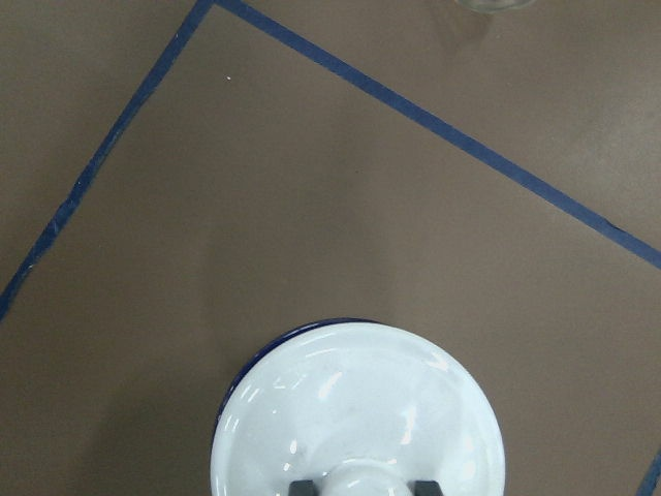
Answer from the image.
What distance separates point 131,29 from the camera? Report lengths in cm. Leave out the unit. 30.5
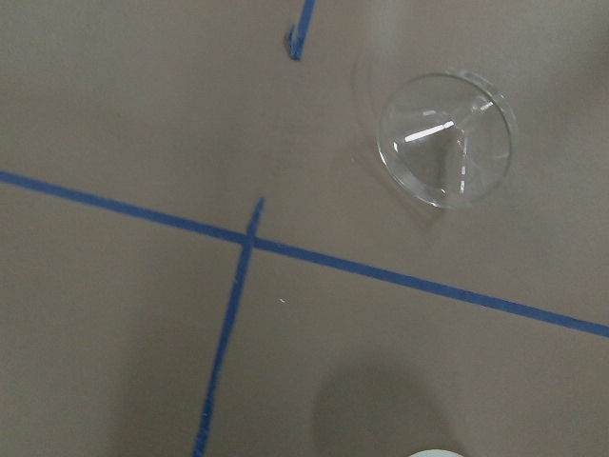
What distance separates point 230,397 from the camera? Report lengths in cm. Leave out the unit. 37.1
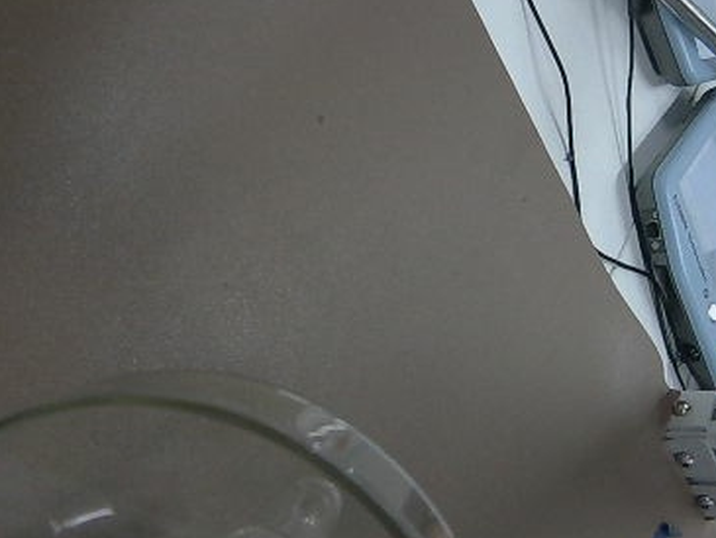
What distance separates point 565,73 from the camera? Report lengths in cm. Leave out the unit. 69.2
